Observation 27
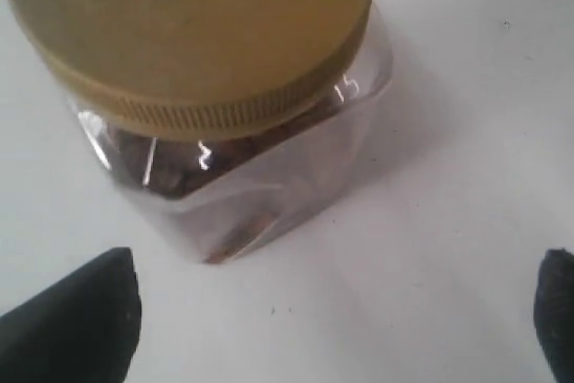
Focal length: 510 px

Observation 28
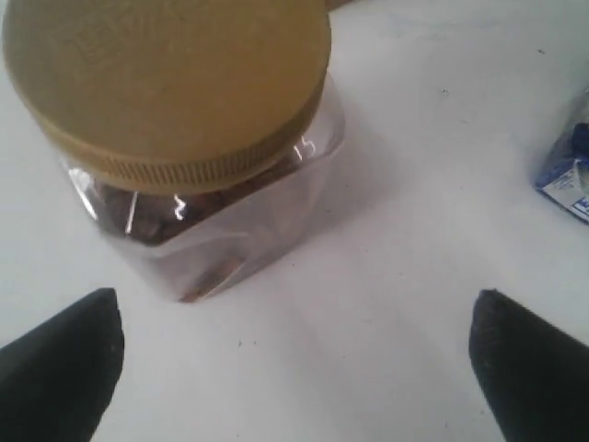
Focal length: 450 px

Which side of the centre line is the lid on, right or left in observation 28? left
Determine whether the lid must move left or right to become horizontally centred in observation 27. right
